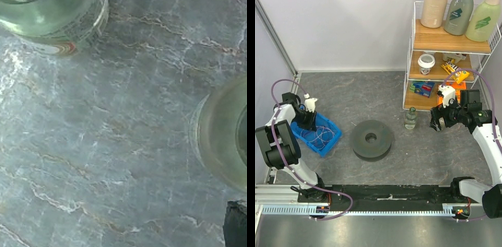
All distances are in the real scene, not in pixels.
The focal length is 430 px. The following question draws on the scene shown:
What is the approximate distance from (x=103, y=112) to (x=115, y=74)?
0.098ft

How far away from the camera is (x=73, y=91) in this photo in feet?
1.07

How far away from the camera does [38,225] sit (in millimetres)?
327

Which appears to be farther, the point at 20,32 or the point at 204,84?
the point at 204,84

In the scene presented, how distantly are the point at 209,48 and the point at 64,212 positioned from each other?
164 mm

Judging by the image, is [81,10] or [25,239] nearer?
[81,10]

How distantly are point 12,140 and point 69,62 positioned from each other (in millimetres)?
74

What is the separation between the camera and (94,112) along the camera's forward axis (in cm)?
32.5

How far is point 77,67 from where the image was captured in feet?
1.07

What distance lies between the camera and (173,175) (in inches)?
12.63

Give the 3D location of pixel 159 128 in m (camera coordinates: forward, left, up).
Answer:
(0.322, -0.027, -0.004)

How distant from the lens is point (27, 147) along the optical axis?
0.33 meters

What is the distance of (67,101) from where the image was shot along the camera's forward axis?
0.33 meters

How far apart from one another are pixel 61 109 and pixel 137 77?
0.06 metres

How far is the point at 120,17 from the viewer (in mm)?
324

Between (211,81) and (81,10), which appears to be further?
(211,81)

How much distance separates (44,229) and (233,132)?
0.19 metres

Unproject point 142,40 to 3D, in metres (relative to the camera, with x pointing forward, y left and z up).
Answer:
(0.323, -0.014, 0.060)

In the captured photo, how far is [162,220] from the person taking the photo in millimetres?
321

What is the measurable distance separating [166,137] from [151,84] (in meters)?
0.04

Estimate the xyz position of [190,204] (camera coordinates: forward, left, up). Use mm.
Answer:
(320, -51, -61)
